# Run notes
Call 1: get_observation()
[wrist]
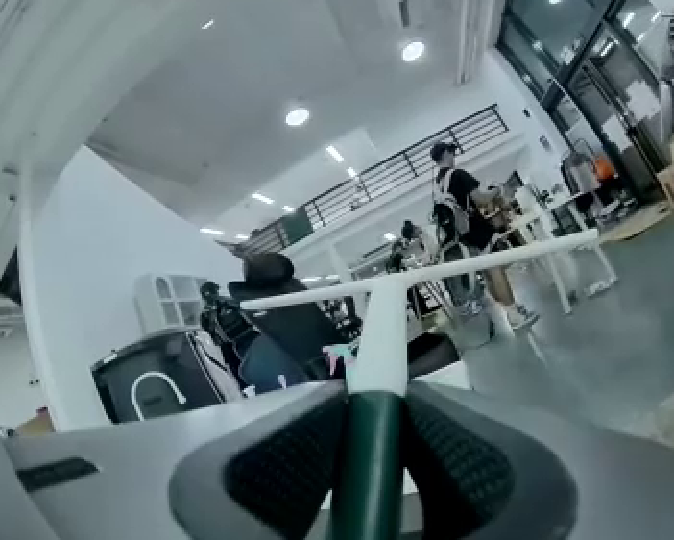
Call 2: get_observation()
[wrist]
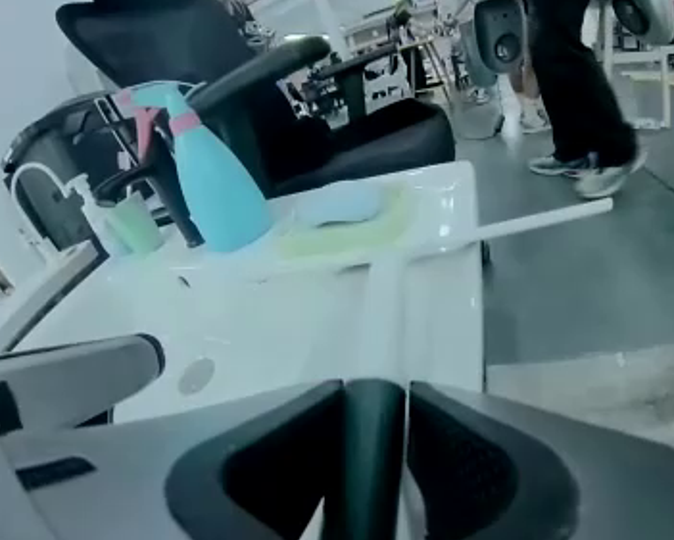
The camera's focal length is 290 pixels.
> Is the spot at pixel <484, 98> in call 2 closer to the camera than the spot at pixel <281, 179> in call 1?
Yes
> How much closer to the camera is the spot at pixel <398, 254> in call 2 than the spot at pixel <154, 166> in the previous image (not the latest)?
5.16 m
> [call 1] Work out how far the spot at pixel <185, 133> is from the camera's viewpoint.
5.00 m
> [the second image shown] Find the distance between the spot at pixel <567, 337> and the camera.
0.52 m
